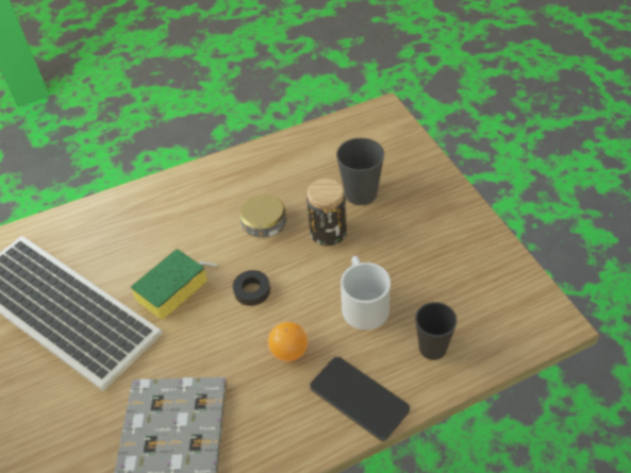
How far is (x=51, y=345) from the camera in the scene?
1.256 m

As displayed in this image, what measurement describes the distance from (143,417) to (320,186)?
475mm

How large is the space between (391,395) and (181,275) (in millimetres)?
414

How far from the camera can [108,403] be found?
1.197 meters

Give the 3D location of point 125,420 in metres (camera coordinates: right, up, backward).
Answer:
(-0.286, -0.277, -1.156)

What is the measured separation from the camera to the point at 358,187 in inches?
54.55

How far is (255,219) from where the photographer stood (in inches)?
54.32

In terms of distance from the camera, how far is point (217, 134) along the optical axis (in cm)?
283.3

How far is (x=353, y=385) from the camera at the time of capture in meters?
1.179

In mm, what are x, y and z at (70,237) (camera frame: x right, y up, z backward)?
(-452, -2, -1425)

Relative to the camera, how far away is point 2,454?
115.4 centimetres

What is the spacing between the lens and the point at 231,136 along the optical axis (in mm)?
2822

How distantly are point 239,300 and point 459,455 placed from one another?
96.3 cm

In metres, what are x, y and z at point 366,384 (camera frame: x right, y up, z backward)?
(0.081, -0.232, -1.178)

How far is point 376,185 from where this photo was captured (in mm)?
1400
